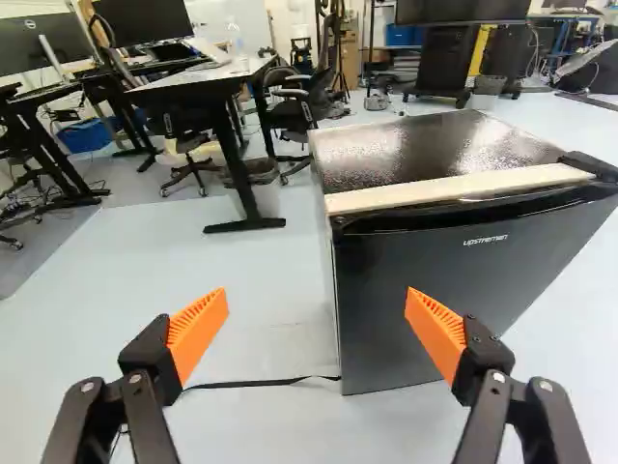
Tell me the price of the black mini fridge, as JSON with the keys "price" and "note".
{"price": null, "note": "The price can't be told from the photo."}
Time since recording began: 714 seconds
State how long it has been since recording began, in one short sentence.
It has been 714 seconds since recording began.
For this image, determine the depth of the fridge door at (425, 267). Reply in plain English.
About 14.8 in.
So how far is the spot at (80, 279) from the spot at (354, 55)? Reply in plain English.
About 188.5 in, straight-line.
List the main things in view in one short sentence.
I can see a mini fridge, desks, office chairs, monitors, cables and two orange-tipped gripper fingers.
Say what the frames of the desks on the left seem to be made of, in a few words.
Black-painted metal, it seems.
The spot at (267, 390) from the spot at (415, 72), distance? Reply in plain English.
That's roughly 198.0 in.
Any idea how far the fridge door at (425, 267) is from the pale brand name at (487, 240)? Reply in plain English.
roughly 3.9 in
